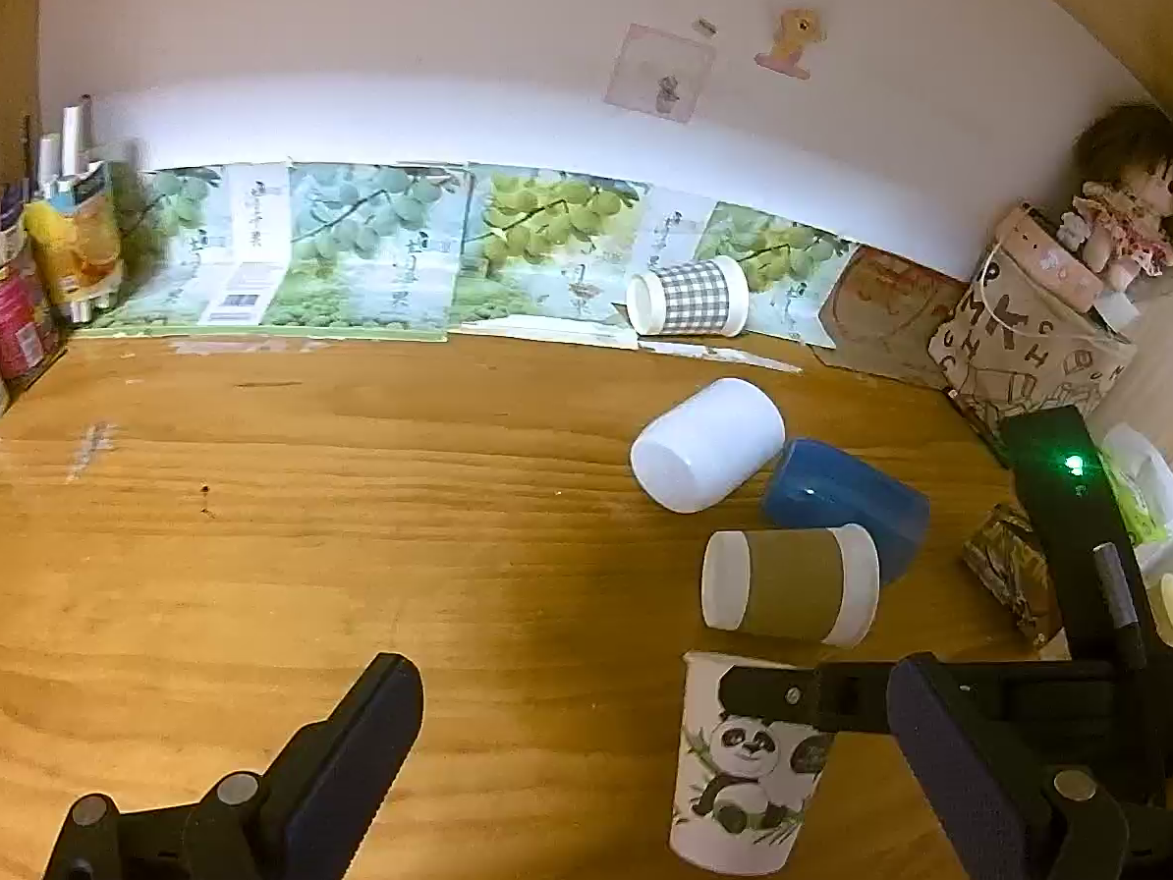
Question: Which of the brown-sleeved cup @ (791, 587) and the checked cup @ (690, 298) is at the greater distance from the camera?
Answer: the checked cup

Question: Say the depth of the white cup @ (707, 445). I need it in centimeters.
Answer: 34.5 cm

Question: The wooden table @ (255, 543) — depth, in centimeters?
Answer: 27.1 cm

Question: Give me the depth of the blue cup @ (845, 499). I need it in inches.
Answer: 13.7 in

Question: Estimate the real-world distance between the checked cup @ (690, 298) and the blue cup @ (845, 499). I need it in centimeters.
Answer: 20.7 cm

